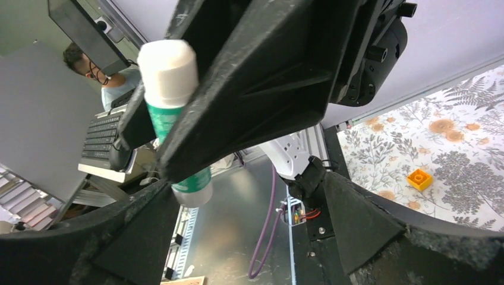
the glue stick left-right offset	Left 3 cm.
